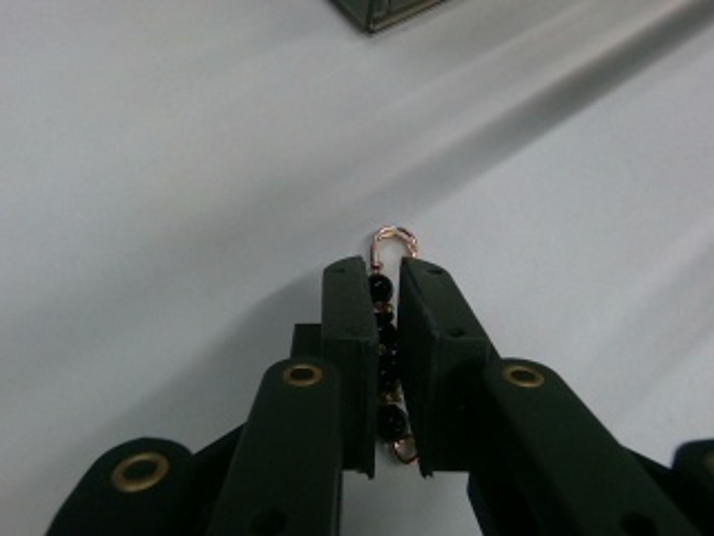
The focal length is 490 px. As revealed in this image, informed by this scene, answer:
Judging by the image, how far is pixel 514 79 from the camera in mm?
156

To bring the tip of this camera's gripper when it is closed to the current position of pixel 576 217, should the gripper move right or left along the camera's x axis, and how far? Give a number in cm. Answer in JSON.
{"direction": "right", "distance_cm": 5.6}

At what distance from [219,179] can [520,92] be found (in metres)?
0.097

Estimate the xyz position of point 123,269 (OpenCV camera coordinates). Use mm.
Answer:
(-58, 0, 117)

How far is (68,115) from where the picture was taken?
13.2 cm

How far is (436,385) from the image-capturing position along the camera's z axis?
0.077 metres

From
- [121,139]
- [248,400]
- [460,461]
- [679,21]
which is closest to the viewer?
[460,461]

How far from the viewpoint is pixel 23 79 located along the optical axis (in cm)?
13.5

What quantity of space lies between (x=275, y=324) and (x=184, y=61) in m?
0.087

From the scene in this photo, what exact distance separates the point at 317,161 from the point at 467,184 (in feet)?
0.140

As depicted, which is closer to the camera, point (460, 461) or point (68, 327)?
point (460, 461)

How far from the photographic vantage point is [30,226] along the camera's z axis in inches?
4.67

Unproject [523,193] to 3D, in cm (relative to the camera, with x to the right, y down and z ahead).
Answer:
(4.7, -2.1, 14.0)

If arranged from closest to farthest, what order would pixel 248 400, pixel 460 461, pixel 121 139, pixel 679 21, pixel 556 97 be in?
pixel 460 461 < pixel 248 400 < pixel 121 139 < pixel 556 97 < pixel 679 21

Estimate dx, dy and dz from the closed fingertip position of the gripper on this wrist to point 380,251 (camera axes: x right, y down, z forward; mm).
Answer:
(1, -12, 13)

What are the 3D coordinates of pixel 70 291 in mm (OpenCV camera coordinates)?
(-69, 6, 114)

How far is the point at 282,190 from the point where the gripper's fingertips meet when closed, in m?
0.042

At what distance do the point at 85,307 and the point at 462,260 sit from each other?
9.5 centimetres

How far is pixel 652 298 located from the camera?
131mm

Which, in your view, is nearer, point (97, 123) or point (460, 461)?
point (460, 461)

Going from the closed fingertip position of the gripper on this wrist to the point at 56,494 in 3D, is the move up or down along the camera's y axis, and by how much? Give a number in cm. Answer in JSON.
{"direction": "down", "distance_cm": 4.0}

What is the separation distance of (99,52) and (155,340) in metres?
0.091

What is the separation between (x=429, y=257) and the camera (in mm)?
129

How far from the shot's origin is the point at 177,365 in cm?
11.0

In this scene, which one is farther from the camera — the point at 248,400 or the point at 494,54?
the point at 494,54

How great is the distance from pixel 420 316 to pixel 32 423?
8.7 cm

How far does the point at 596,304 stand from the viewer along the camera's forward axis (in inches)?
5.07
